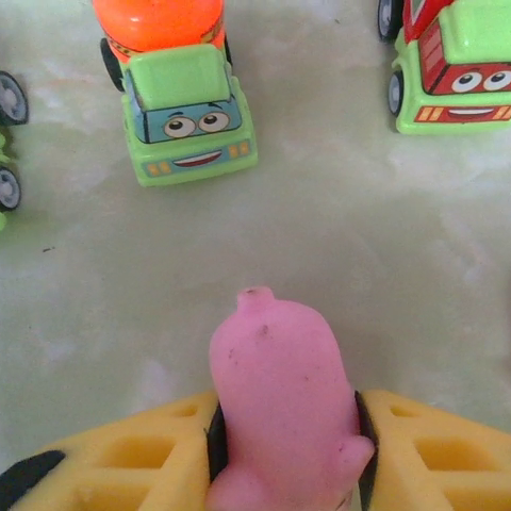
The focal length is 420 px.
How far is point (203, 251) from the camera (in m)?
0.105
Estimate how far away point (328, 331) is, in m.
0.087
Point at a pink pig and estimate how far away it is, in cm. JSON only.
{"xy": [301, 455], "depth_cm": 7.4}
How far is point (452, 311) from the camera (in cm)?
10.4
